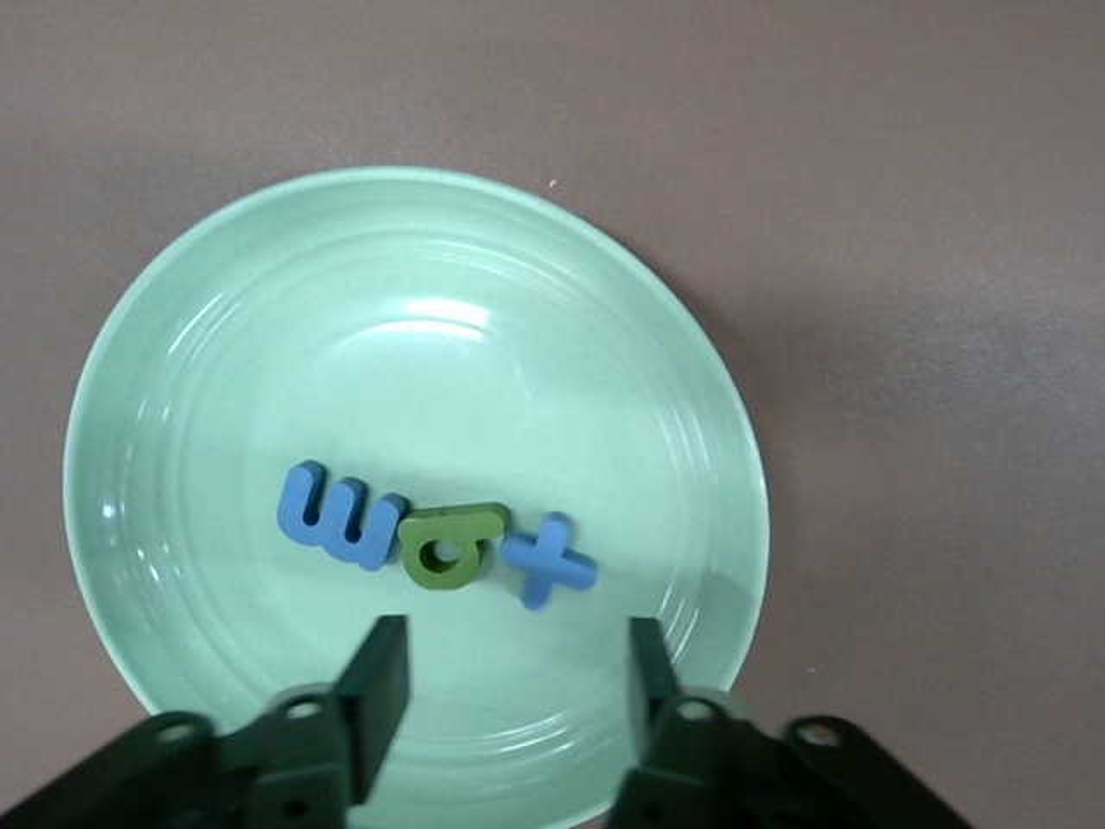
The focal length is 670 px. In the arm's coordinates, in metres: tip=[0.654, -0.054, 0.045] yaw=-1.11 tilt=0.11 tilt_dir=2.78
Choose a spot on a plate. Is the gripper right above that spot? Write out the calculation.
Plate: at (432, 335)
Going straight down, the gripper lands at: (533, 609)
Gap right in the picture ≈ -0.028 m
Gap up in the picture ≈ 0.082 m
Picture right, in the arm's axes = (cos(yaw), sin(yaw)) = (cos(-1.11), sin(-1.11)) = (0.445, -0.896)
Picture up, in the arm's axes = (-sin(yaw), cos(yaw)) = (0.896, 0.445)
Move = gap right · picture right + gap up · picture up = -0.028 · (0.445, -0.896) + 0.082 · (0.896, 0.445) = (0.061, 0.062) m
Target = tip + move = (0.654, -0.054) + (0.061, 0.062) = (0.715, 0.008) m
Distance to move = √(0.061² + 0.062²) = 0.087 m
Lined up (within 0.02 m)? 0.087 ≥ 0.02, so no
